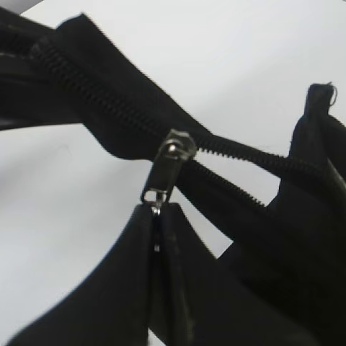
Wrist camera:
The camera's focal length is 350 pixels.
* **farther from lens, the spot at x=266, y=121 or the spot at x=22, y=145:** spot at x=22, y=145
* **the spot at x=345, y=91 range from camera (mm):** 345
* **measured depth of the spot at x=188, y=283 (mm):** 75
* **further back: the spot at x=286, y=57 or the spot at x=199, y=254:** spot at x=286, y=57
